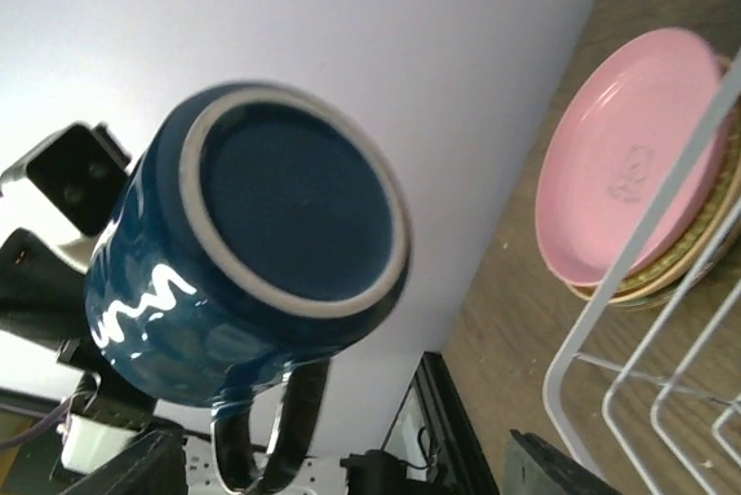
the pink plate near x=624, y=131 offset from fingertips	right by 0.23 meters, up by 0.01 meters and forward by 0.36 meters
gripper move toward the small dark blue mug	left by 0.02 meters, up by 0.02 meters and forward by 0.04 meters
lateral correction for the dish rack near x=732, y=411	right
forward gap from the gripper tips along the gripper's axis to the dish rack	0.17 meters
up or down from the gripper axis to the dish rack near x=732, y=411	down
